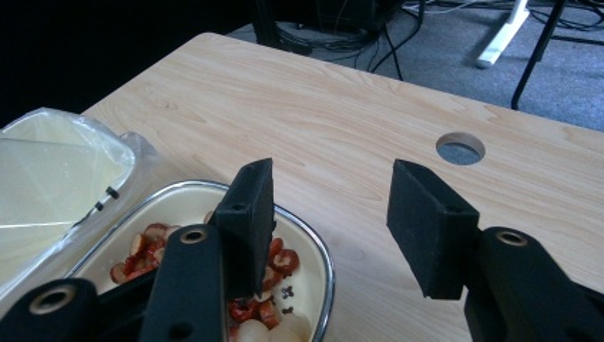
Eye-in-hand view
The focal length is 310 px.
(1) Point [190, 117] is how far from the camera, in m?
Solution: roughly 0.462 metres
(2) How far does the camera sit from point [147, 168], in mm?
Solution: roughly 206 millimetres
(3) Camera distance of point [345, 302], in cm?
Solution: roughly 25.9 centimetres
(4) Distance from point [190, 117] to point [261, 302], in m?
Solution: roughly 0.370 metres
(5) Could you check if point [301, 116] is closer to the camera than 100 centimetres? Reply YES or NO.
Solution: YES
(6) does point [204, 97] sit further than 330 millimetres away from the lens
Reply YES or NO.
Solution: YES
